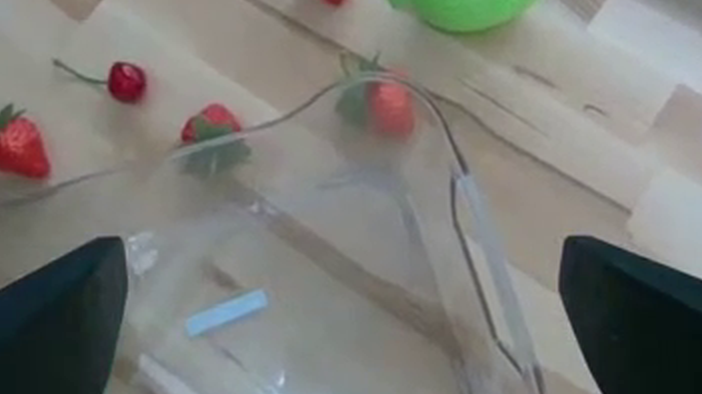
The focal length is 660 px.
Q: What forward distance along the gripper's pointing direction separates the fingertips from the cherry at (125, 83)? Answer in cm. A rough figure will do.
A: 26 cm
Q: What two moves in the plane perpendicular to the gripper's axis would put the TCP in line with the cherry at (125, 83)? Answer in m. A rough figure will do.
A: Left 0.11 m / down 0.03 m
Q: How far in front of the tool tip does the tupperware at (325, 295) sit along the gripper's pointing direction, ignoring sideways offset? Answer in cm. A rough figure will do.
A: 19 cm
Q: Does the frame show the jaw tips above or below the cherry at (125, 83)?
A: Below
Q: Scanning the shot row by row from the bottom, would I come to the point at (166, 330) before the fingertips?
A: Yes
